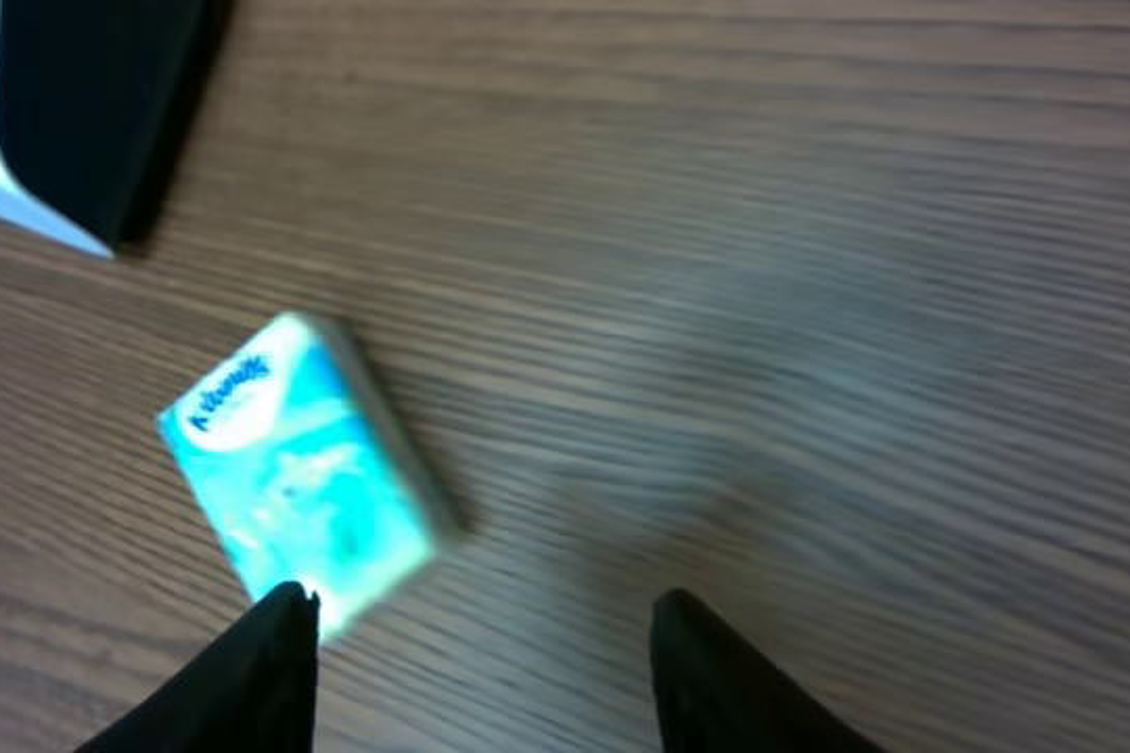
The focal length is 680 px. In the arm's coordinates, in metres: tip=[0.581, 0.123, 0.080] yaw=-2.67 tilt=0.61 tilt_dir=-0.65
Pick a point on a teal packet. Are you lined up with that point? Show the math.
Teal packet: at (314, 490)
Going straight down, the gripper lands at: (593, 548)
Error right in the picture ≈ -0.064 m
Error up in the picture ≈ 0.013 m
Picture right, in the arm's axes = (cos(yaw), sin(yaw)) = (cos(-2.67), sin(-2.67)) = (-0.891, -0.454)
Picture up, in the arm's axes = (-sin(yaw), cos(yaw)) = (0.454, -0.891)
Move = error right × picture right + error up × picture up = -0.064 × (-0.891, -0.454) + 0.013 × (0.454, -0.891) = (0.063, 0.017) m
Goal = tip + move = (0.581, 0.123) + (0.063, 0.017) = (0.644, 0.140) m
Distance to move = √(0.063² + 0.017²) = 0.065 m
Lined up (within 0.02 m)? 0.065 ≥ 0.02, so no
